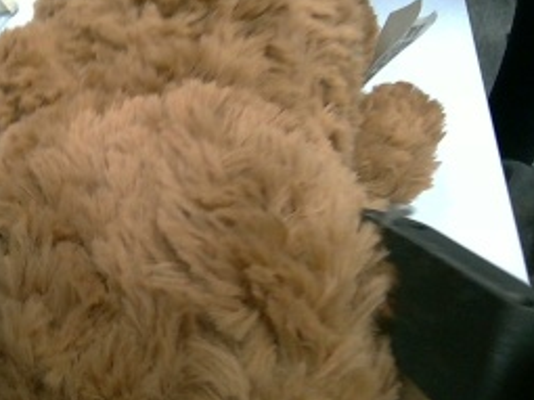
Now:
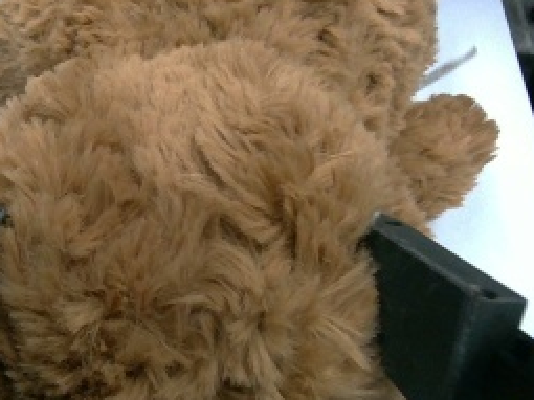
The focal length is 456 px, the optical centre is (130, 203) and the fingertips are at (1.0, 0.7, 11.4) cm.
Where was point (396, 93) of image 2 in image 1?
[349, 90]
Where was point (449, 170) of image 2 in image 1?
[413, 154]
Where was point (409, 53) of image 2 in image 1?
[350, 48]
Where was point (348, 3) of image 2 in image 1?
[282, 13]
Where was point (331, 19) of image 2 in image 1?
[272, 32]
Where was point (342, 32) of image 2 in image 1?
[284, 43]
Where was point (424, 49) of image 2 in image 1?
[362, 39]
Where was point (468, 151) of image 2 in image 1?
[424, 132]
